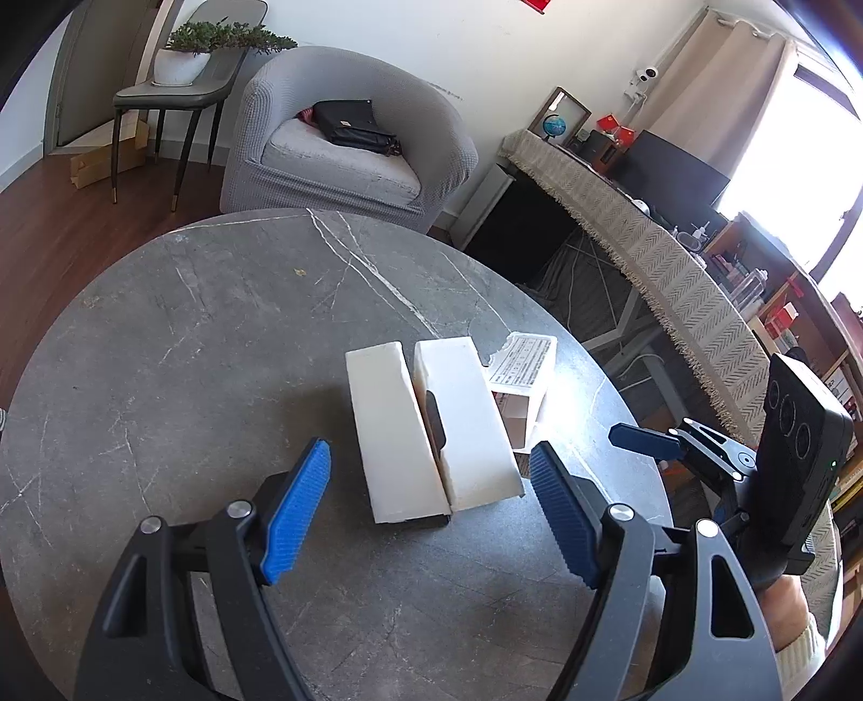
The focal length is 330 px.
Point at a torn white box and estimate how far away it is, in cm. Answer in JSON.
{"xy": [399, 468], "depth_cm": 11.8}
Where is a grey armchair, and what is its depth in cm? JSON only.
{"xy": [283, 162], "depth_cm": 71.4}
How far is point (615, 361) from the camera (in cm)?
109.7
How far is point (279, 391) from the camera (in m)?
0.144
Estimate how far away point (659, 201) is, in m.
1.018
